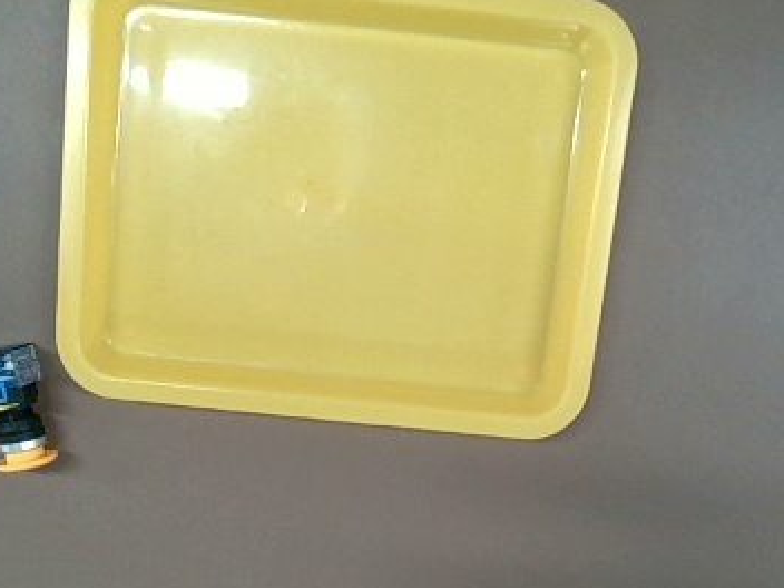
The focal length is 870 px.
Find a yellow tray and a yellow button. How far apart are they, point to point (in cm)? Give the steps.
Yellow tray: pixel (341, 192), depth: about 54.4 cm
Yellow button: pixel (12, 406), depth: about 53.8 cm
Gap in the image plane: about 24.6 cm
Depth gap = 54.4 - 53.8 = 0.6 cm
Straight-line distance = sqrt(gap in the image plane^2 + depth gap^2) = sqrt(24.6^2 + 0.6^2) = 24.6 cm
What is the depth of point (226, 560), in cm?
58.8
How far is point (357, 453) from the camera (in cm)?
57.4
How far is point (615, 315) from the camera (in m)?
0.558
